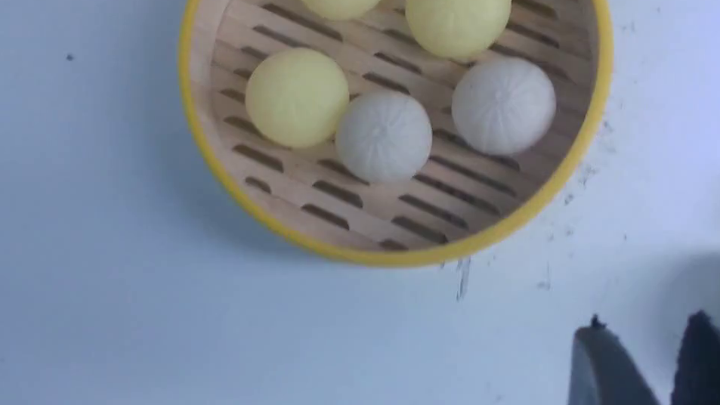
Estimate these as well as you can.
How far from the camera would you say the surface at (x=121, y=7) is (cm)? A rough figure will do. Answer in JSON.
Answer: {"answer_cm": 46}
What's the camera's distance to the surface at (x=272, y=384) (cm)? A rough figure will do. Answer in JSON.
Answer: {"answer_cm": 42}
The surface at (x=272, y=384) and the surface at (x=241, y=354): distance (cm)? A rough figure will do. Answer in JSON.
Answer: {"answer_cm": 3}
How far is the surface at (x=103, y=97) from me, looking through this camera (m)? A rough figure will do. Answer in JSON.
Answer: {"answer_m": 0.46}
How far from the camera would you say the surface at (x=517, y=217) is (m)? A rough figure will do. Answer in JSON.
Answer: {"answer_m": 0.33}
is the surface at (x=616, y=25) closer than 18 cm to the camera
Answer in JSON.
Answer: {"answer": false}
